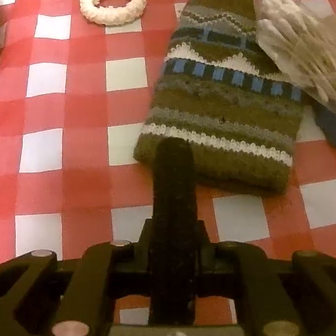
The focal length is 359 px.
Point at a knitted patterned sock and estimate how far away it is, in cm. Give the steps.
Position in the image: (221, 103)
Edge pixels: (161, 69), (305, 111)
Span in pixels = sqrt((305 - 161)**2 + (111 - 69)**2) = 150 px
Real span ~ 9.0 cm
Distance from the camera = focal length * real span / span in pixels = 359 * 9.0 / 150 = 21.5 cm
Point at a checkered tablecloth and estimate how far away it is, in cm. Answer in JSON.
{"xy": [72, 103], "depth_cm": 22.3}
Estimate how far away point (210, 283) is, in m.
0.090
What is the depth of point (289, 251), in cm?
17.9
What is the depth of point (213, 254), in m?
0.097
